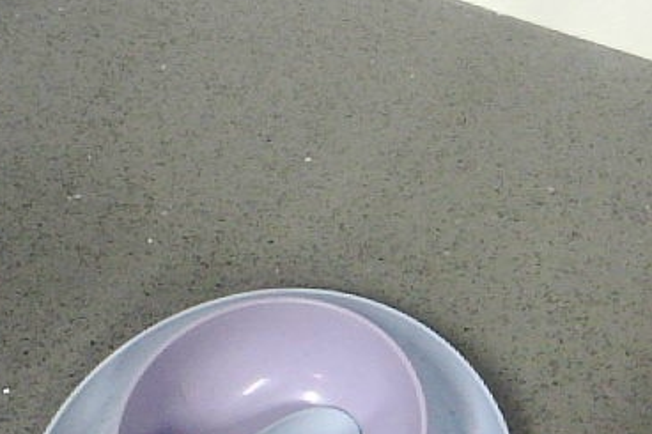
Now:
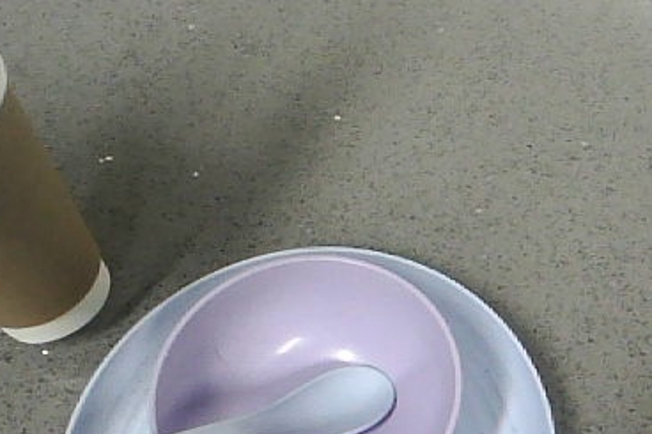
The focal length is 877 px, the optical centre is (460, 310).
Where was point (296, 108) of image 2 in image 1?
[267, 150]
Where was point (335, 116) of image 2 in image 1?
[306, 157]
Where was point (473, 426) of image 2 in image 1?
out of view
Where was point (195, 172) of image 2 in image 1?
[164, 211]
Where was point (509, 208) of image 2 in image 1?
[476, 251]
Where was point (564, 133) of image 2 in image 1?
[531, 179]
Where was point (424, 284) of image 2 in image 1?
[391, 326]
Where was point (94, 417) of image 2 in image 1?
out of view
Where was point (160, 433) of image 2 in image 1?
out of view
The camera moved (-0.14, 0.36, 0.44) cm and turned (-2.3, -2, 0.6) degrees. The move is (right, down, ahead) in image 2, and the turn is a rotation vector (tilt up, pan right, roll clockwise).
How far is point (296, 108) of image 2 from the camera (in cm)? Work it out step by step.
Match in image 1: (267, 150)
Lens distortion: small
Corrected for the turn = (267, 150) rotated by (2.3, 2, -0.6) degrees = (296, 116)
Parallax in y = 116 − 108 = 8 px, too small to triangulate
Depth ≈ 54.3 cm
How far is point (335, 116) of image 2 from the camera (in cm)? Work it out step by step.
Match in image 1: (306, 157)
Lens distortion: small
Corrected for the turn = (306, 157) rotated by (2.3, 2, -0.6) degrees = (335, 123)
Parallax in y = 123 − 116 = 7 px, too small to triangulate
Depth ≈ 54.0 cm
